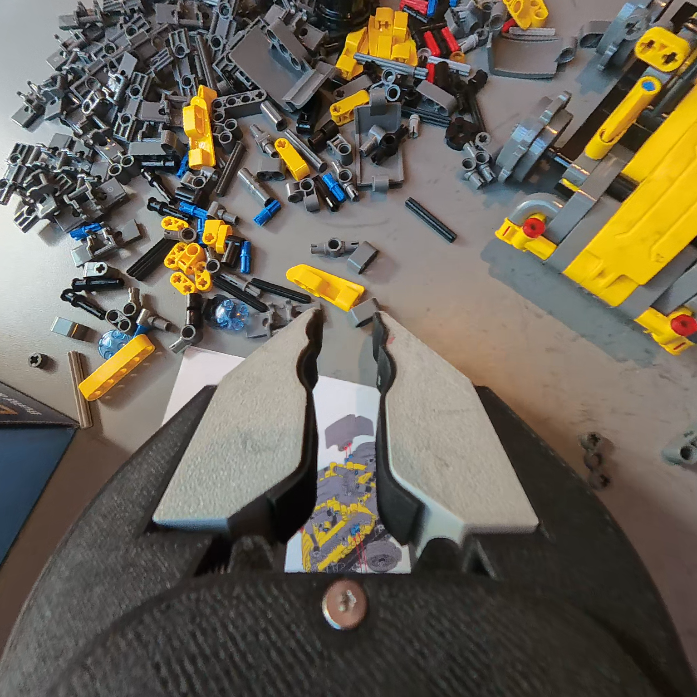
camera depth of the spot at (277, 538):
7 centimeters
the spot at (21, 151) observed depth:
21 centimeters
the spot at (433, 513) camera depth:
7 centimeters
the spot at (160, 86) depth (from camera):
21 centimeters
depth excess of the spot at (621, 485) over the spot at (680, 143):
3 centimeters
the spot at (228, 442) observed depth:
8 centimeters
